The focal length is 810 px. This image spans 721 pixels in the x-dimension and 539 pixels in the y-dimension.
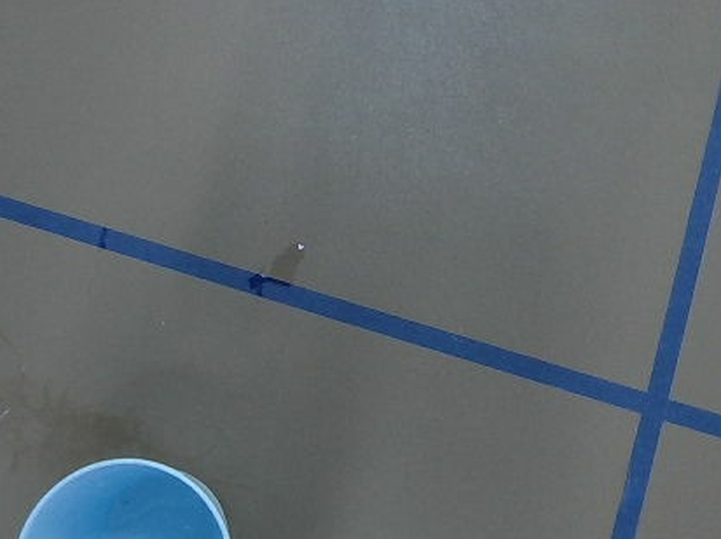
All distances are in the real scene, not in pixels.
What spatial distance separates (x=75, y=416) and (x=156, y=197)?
108mm

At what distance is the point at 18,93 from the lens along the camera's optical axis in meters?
0.381

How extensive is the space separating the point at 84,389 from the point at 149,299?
5.1cm

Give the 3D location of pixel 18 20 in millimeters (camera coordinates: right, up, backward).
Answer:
(-170, 125, -387)

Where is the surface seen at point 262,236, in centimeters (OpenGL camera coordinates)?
(-4.6, 1.6, -37.9)

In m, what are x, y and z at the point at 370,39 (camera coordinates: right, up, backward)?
(0.005, 0.114, -0.398)

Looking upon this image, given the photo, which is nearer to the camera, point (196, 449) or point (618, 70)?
point (196, 449)

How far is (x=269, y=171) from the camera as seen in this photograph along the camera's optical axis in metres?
0.384

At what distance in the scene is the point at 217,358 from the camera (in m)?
0.368

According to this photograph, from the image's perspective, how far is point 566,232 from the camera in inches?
15.32

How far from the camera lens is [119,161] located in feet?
1.245

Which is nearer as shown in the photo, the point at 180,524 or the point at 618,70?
the point at 180,524

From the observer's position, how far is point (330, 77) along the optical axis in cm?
39.3

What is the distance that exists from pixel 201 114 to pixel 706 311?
0.836 feet

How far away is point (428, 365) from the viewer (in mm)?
375

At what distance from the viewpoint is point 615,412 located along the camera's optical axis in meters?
0.377

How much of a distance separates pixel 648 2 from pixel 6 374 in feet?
1.176

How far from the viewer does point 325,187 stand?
1.261 feet

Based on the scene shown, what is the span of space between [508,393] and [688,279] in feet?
0.330

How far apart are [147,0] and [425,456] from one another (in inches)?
10.16
